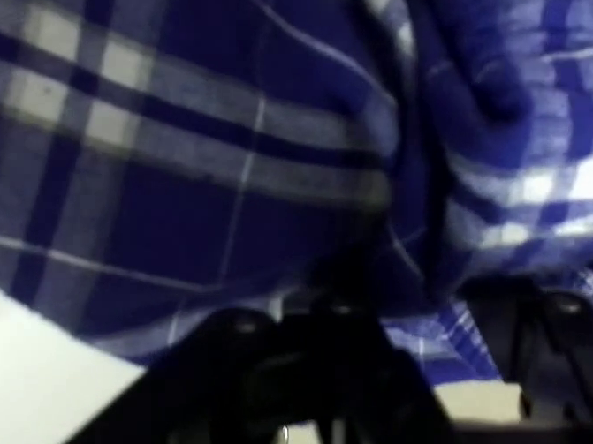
[request] Which is closer: the surface at x=378, y=235, the surface at x=408, y=0?
[A] the surface at x=408, y=0 [B] the surface at x=378, y=235
[reply] [A]
[request] Give me the depth of the surface at x=274, y=165.
[A] 6.4 centimeters [B] 13.1 centimeters [C] 26.7 centimeters [D] 3.1 centimeters
[reply] [B]
[request] Quick one: depth of the surface at x=219, y=154?
[A] 32.0 centimeters [B] 12.8 centimeters [C] 20.3 centimeters
[reply] [B]
[request] Give me the range from the camera to the surface at x=116, y=289.
[A] 22.3 centimeters [B] 13.3 centimeters [C] 37.3 centimeters [D] 62.4 centimeters
[reply] [B]
[request] The surface at x=378, y=235 to the surface at x=469, y=432, how far?
[A] 5.2 centimeters [B] 2.8 centimeters [C] 9.5 centimeters
[reply] [A]
